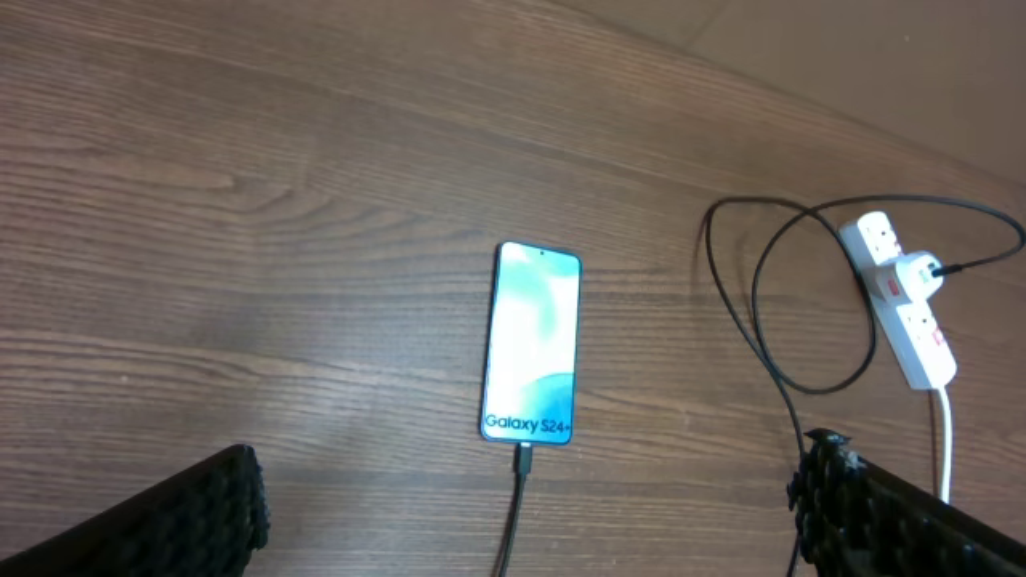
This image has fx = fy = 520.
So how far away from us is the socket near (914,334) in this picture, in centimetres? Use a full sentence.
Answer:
The socket near (914,334) lies at roughly 57.3 centimetres from the camera.
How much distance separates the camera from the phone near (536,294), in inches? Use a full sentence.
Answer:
The estimated depth of the phone near (536,294) from the camera is 16.9 inches.
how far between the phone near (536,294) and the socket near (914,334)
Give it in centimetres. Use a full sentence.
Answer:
The direct distance between the phone near (536,294) and the socket near (914,334) works out to 45.4 centimetres.
